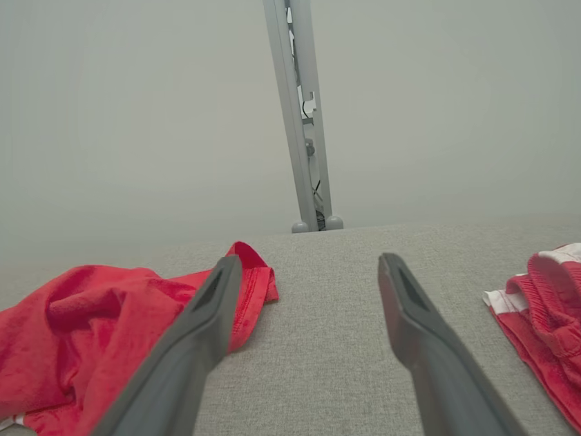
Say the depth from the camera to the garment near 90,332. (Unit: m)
0.243 m
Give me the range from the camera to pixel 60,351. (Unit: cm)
23.4 cm
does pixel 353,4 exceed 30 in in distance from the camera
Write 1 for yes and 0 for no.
0
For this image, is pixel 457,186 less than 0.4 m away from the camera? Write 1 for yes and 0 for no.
0
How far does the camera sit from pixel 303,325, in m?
0.283 m
